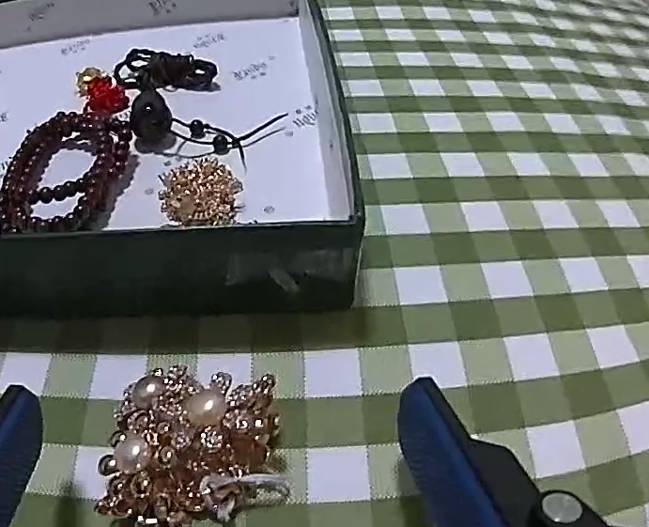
> Can you tell if the spot at pixel (259, 226) is closer to the camera than the spot at pixel (177, 110)? Return a boolean.
true
> In terms of distance from the camera, does the spot at pixel (184, 85) exceed the spot at pixel (40, 147)? Return a boolean.
true
> Checking: how far is the spot at pixel (137, 76) from my camera right now?
24.0 cm
